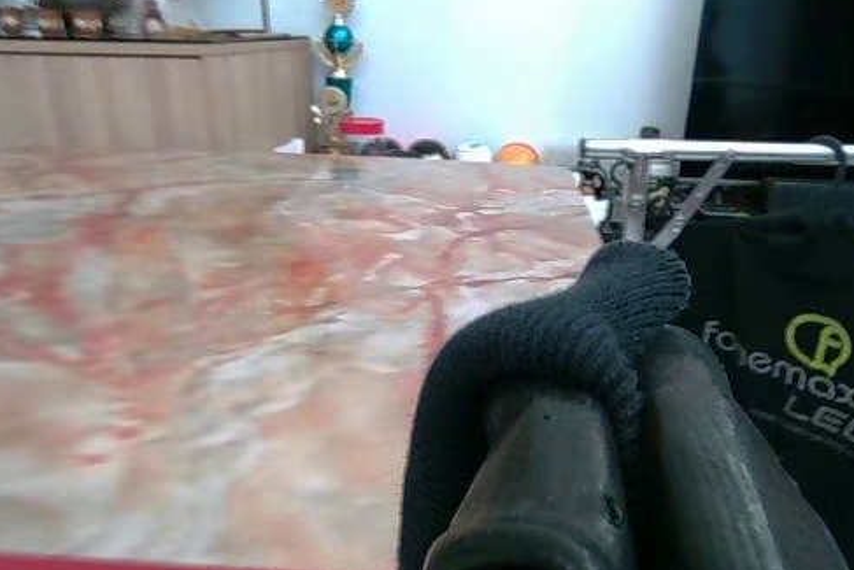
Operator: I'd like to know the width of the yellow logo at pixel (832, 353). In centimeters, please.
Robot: 7.3cm, roughly.
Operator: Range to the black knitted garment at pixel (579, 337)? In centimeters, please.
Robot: I'd say 7.6cm.
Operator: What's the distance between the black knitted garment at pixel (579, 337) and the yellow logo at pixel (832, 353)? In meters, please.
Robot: Just about 0.786m.
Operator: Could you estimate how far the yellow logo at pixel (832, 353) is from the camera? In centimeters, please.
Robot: The camera is 76.9cm from the yellow logo at pixel (832, 353).
